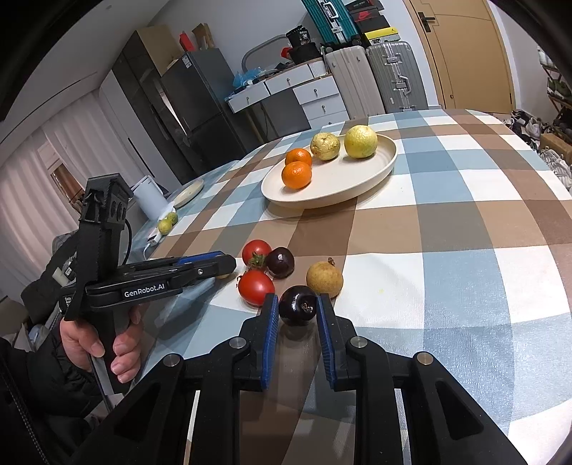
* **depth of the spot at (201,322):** 199 mm.
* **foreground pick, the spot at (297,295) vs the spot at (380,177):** The spot at (297,295).
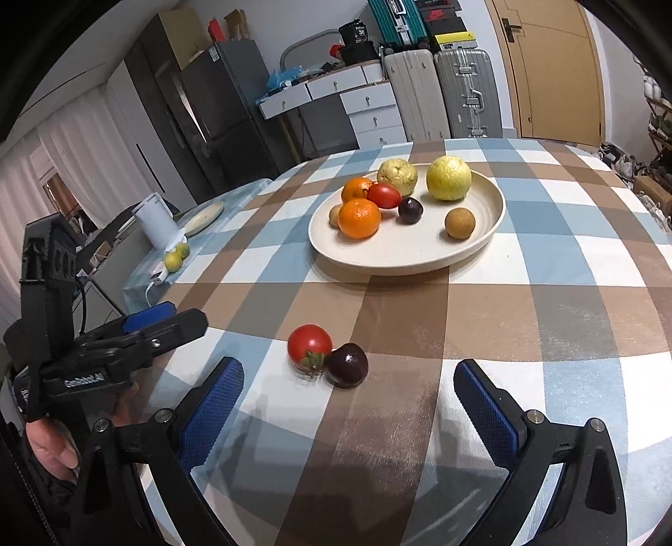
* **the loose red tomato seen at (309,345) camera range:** 155 mm.
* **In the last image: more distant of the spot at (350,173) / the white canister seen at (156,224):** The white canister seen at (156,224).
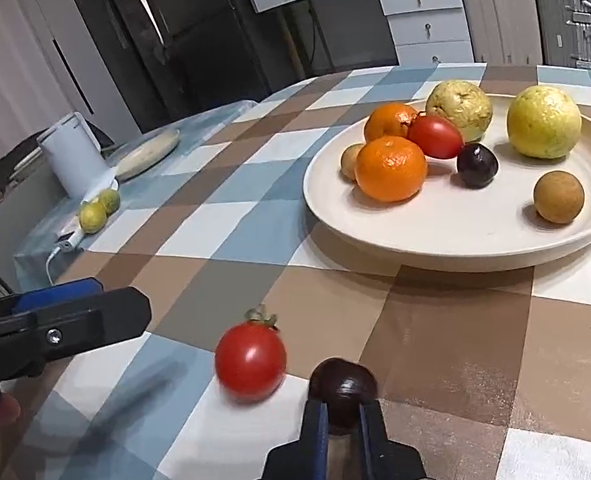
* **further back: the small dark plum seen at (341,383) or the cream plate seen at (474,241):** The cream plate.
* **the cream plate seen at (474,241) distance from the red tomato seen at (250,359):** 121 mm.
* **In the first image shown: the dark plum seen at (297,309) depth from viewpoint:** 120 mm.
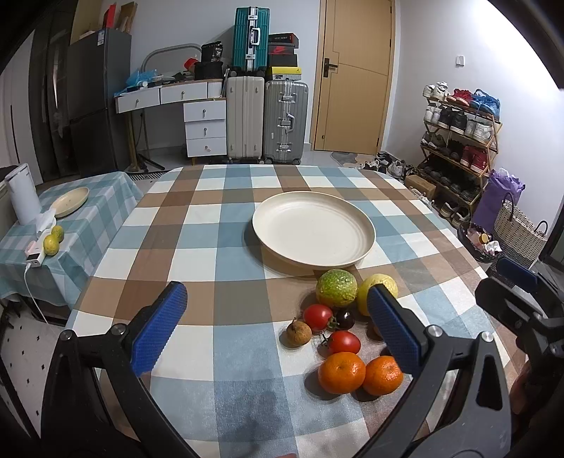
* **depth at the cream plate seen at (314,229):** 360 mm.
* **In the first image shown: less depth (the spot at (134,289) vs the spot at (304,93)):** The spot at (134,289).
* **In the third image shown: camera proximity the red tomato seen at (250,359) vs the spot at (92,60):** The red tomato seen at (250,359).
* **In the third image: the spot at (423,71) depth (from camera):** 459 mm.
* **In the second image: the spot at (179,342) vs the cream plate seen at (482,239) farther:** The cream plate seen at (482,239).
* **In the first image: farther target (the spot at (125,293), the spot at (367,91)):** The spot at (367,91).
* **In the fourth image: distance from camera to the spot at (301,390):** 156 mm.
